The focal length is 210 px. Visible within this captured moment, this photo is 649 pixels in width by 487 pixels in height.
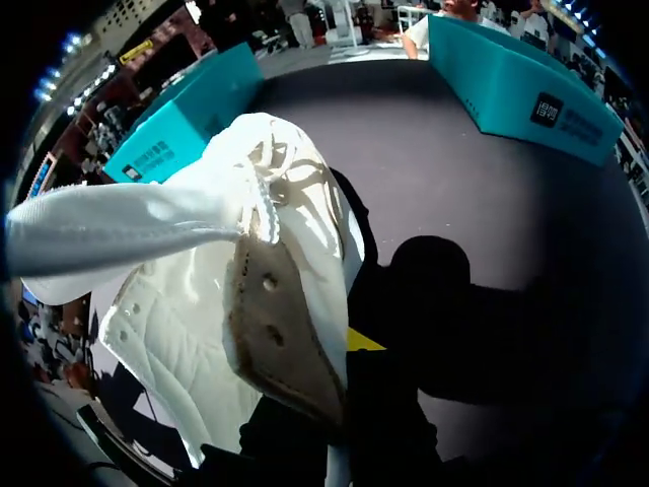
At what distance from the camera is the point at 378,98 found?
0.914ft

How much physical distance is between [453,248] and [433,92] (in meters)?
0.291

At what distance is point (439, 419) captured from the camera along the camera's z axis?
122 mm

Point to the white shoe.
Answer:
(204, 305)

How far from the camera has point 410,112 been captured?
0.833 ft

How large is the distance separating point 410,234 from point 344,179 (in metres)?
0.095

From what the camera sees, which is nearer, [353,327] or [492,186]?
[353,327]

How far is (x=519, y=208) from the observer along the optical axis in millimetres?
172

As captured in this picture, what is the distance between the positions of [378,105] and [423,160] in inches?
5.41

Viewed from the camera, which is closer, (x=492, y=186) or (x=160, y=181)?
(x=492, y=186)

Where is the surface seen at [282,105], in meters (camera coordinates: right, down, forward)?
(-0.106, -0.272, 0.326)

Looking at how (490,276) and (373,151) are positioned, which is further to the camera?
(373,151)

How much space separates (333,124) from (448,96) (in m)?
0.212

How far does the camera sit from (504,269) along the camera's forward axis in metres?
0.156

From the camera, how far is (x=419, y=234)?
0.186 metres

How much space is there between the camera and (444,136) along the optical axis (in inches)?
8.87

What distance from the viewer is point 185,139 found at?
24.3 centimetres

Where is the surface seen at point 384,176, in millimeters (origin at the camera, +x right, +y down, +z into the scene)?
(49, -79, 217)
